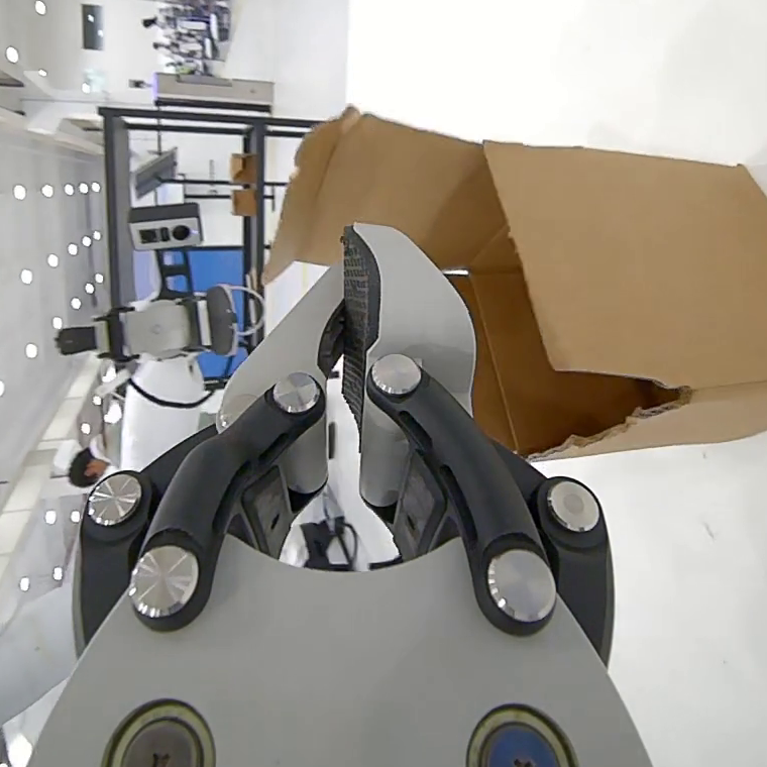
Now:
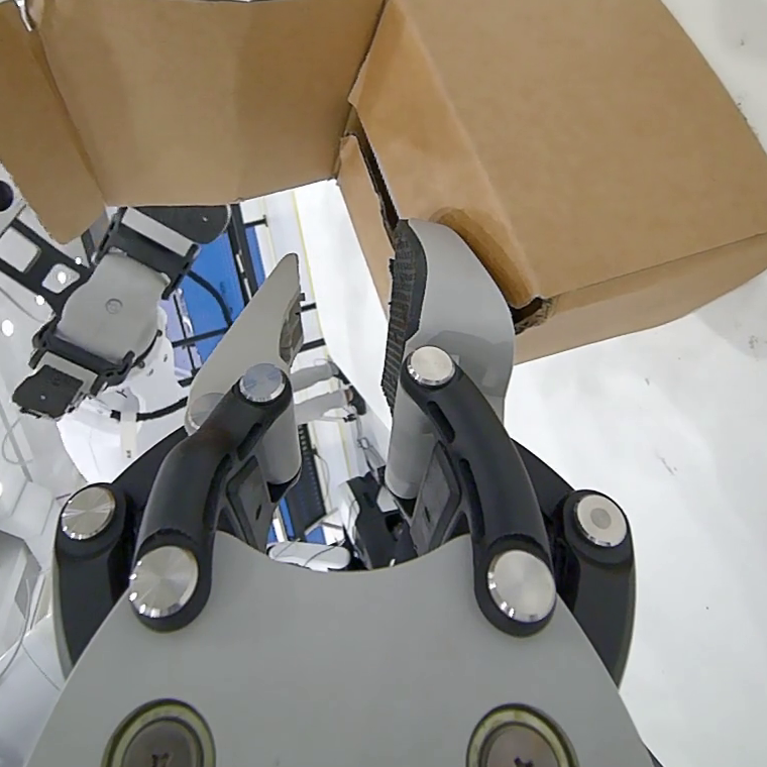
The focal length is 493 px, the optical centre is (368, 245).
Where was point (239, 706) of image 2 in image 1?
on the gripper
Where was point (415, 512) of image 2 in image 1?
on the gripper
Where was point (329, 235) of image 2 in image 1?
hidden
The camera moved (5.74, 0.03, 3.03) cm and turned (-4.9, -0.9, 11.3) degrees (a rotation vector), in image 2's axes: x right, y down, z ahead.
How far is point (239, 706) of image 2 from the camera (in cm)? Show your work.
Same point in image 1: it moves with the camera, so can't triangulate
Depth by eye ≈ 4.9 cm
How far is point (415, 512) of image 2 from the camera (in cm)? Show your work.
Same point in image 1: it moves with the camera, so can't triangulate
Depth by eye ≈ 9.4 cm
